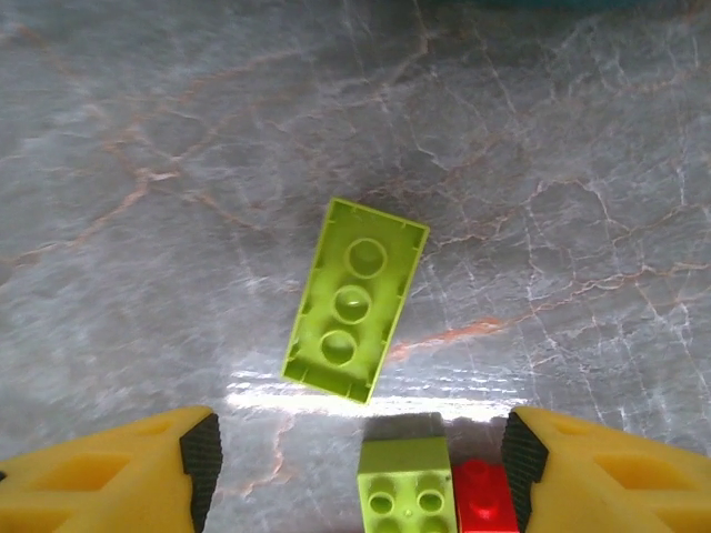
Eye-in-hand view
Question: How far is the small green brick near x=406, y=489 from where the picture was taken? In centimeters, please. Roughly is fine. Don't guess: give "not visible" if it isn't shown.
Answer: 14 centimetres

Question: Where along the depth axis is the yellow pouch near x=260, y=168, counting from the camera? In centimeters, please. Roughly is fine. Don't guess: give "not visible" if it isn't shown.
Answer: not visible

